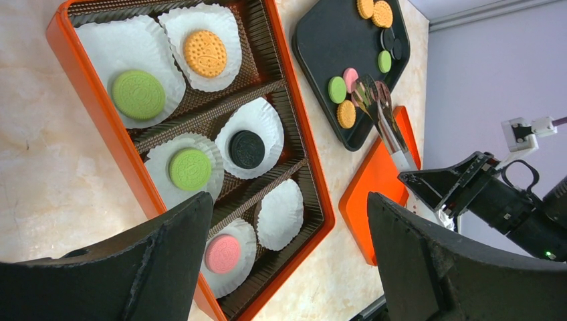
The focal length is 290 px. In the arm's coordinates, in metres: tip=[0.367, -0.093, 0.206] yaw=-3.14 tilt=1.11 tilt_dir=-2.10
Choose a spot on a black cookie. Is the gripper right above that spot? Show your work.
Black cookie: at (247, 150)
Going straight down, the gripper lands at: (153, 181)
Error right in the picture ≈ 0.106 m
Error up in the picture ≈ 0.034 m
Picture right, in the arm's axes = (cos(yaw), sin(yaw)) = (cos(-3.14), sin(-3.14)) = (-1.000, -0.002)
Picture up, in the arm's axes = (-sin(yaw), cos(yaw)) = (0.002, -1.000)
Move = error right · picture right + error up · picture up = 0.106 · (-1.000, -0.002) + 0.034 · (0.002, -1.000) = (-0.106, -0.034) m
Goal = tip + move = (0.367, -0.093) + (-0.106, -0.034) = (0.261, -0.127) m
Length of the move = √((-0.106)² + (-0.034)²) = 0.111 m
Lined up (within 0.02 m)? 0.111 ≥ 0.02, so no
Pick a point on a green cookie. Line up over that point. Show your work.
Green cookie: at (138, 93)
Going straight down, the gripper lands at: (153, 181)
Error right in the picture ≈ -0.017 m
Error up in the picture ≈ 0.080 m
Picture right, in the arm's axes = (cos(yaw), sin(yaw)) = (cos(-3.14), sin(-3.14)) = (-1.000, -0.002)
Picture up, in the arm's axes = (-sin(yaw), cos(yaw)) = (0.002, -1.000)
Move = error right · picture right + error up · picture up = -0.017 · (-1.000, -0.002) + 0.080 · (0.002, -1.000) = (0.017, -0.080) m
Goal = tip + move = (0.367, -0.093) + (0.017, -0.080) = (0.384, -0.173) m
Length of the move = √(0.017² + (-0.080)²) = 0.082 m
Lined up before the move (within 0.02 m)? 0.082 ≥ 0.02, so no
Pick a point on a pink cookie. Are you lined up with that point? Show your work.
Pink cookie: at (223, 249)
Going straight down, the gripper lands at: (153, 181)
Error right in the picture ≈ 0.079 m
Error up in the picture ≈ -0.080 m
Picture right, in the arm's axes = (cos(yaw), sin(yaw)) = (cos(-3.14), sin(-3.14)) = (-1.000, -0.002)
Picture up, in the arm's axes = (-sin(yaw), cos(yaw)) = (0.002, -1.000)
Move = error right · picture right + error up · picture up = 0.079 · (-1.000, -0.002) + (-0.080) · (0.002, -1.000) = (-0.079, 0.080) m
Goal = tip + move = (0.367, -0.093) + (-0.079, 0.080) = (0.288, -0.013) m
Length of the move = √((-0.079)² + 0.080²) = 0.112 m
Lined up (within 0.02 m)? 0.112 ≥ 0.02, so no
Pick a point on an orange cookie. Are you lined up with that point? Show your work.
Orange cookie: at (203, 48)
Going straight down, the gripper lands at: (153, 181)
Error right in the picture ≈ 0.044 m
Error up in the picture ≈ 0.137 m
Picture right, in the arm's axes = (cos(yaw), sin(yaw)) = (cos(-3.14), sin(-3.14)) = (-1.000, -0.002)
Picture up, in the arm's axes = (-sin(yaw), cos(yaw)) = (0.002, -1.000)
Move = error right · picture right + error up · picture up = 0.044 · (-1.000, -0.002) + 0.137 · (0.002, -1.000) = (-0.044, -0.137) m
Goal = tip + move = (0.367, -0.093) + (-0.044, -0.137) = (0.323, -0.230) m
Length of the move = √((-0.044)² + (-0.137)²) = 0.144 m
Lined up (within 0.02 m)? 0.144 ≥ 0.02, so no
